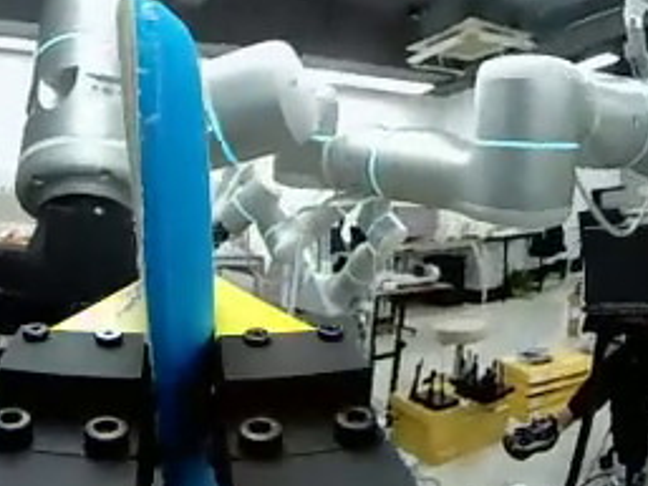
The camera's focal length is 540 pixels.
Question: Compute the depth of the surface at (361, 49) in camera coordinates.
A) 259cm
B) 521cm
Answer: B) 521cm

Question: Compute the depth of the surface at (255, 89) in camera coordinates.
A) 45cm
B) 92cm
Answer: A) 45cm

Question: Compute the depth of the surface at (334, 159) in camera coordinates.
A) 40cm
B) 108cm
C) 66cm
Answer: C) 66cm

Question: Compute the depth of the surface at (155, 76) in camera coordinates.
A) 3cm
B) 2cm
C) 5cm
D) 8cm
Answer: D) 8cm

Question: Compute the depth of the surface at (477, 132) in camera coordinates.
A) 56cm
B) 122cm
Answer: A) 56cm

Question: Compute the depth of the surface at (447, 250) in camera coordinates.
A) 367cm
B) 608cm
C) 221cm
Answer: B) 608cm

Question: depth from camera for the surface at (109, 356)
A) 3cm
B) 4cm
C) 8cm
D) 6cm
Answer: C) 8cm

